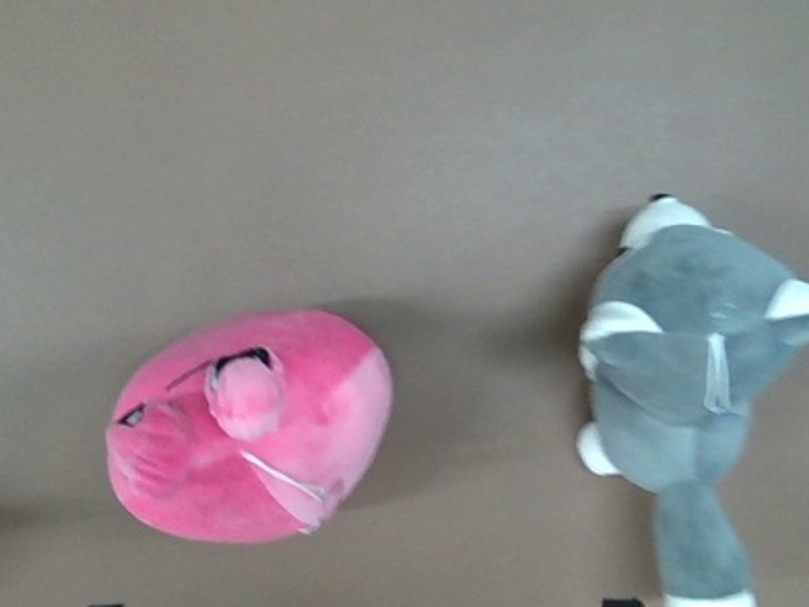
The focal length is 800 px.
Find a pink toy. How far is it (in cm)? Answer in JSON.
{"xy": [246, 430], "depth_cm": 41.0}
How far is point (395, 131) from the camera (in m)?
0.577
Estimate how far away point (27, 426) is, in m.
0.608
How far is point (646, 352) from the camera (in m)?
0.438
